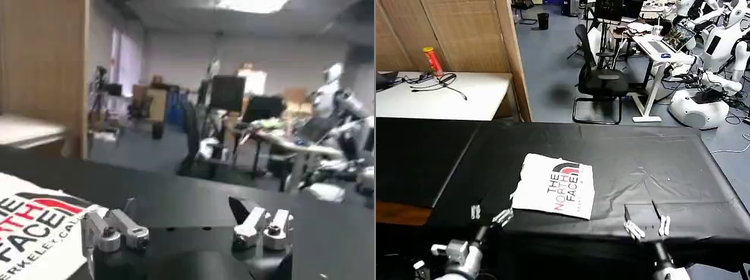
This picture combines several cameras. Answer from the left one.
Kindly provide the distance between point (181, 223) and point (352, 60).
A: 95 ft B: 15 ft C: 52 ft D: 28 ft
D
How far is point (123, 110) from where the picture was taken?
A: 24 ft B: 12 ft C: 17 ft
A
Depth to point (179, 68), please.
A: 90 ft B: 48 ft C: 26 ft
C
